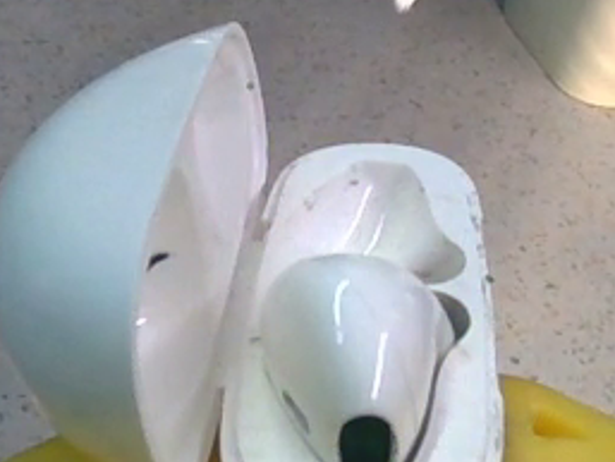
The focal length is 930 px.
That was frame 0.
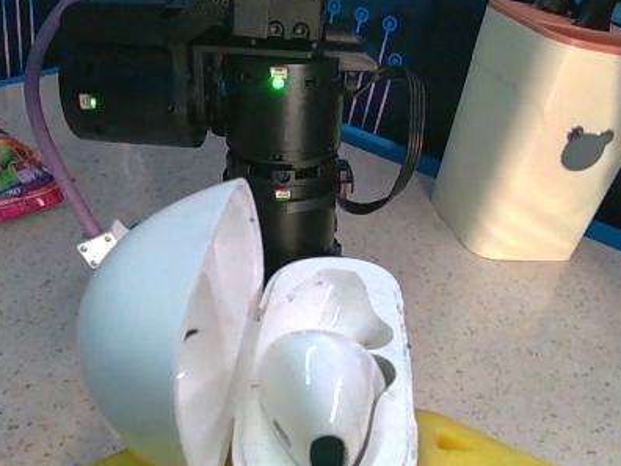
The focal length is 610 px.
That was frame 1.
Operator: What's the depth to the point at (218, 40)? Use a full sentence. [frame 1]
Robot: The distance between the camera and the point at (218, 40) comes out to 264 mm.
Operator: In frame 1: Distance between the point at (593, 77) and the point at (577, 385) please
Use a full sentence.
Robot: The Euclidean distance from the point at (593, 77) to the point at (577, 385) measures 230 mm.
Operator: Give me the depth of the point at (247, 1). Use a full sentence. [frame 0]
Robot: The distance between the lens and the point at (247, 1) is 534 mm.
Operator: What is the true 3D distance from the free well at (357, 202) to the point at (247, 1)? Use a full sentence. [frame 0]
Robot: A string stretched from the free well at (357, 202) to the point at (247, 1) would measure 469 mm.
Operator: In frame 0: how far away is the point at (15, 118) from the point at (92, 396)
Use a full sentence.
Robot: distance from the point at (92, 396) to the point at (15, 118) is roughly 375 mm
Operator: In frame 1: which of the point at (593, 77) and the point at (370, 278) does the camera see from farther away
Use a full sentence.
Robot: Depth comparison of the point at (593, 77) and the point at (370, 278): the farther is the point at (593, 77).
